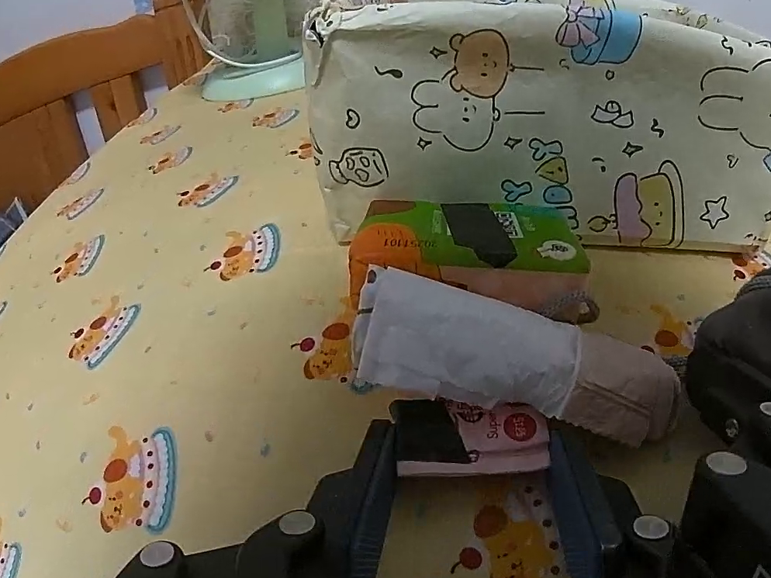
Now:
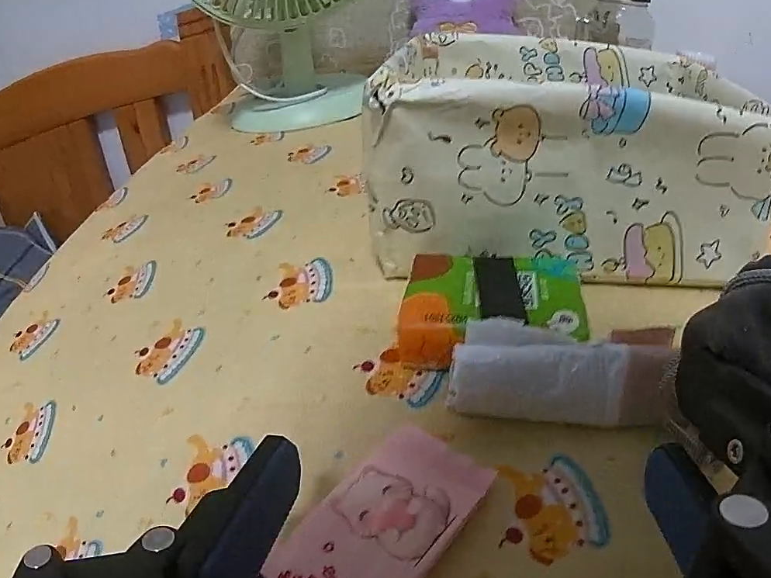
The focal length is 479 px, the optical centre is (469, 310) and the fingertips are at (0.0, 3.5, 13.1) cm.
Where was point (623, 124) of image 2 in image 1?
[609, 52]
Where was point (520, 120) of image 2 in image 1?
[484, 48]
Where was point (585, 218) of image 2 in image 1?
[566, 166]
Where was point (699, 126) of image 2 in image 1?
[701, 56]
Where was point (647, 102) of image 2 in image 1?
[638, 26]
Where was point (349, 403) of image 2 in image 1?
[281, 387]
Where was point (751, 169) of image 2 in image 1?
[762, 112]
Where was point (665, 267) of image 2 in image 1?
[664, 227]
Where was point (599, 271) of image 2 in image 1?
[586, 231]
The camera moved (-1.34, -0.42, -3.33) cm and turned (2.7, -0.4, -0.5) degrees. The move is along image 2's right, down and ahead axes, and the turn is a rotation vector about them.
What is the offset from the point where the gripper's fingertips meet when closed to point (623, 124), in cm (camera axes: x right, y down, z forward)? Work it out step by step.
In image 1: (609, 52)
Lens distortion: too large to triangulate
Depth by eye ≈ 17.4 cm
Right of the camera ≈ 6.1 cm
Down from the camera ≈ -7.4 cm
Offset = (right, down, depth) - fingertips = (6.1, -7.4, 17.4) - (0.0, 3.5, 13.1) = (6.1, -10.9, 4.3) cm
Between the fingers? no
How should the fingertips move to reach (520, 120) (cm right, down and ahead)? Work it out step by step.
In image 1: (484, 48)
Lens distortion: too large to triangulate
Depth by eye ≈ 17.4 cm
Right of the camera ≈ 1.9 cm
Down from the camera ≈ -7.3 cm
Offset = (right, down, depth) - fingertips = (1.9, -7.3, 17.4) - (0.0, 3.5, 13.1) = (1.9, -10.8, 4.3) cm
Between the fingers? no
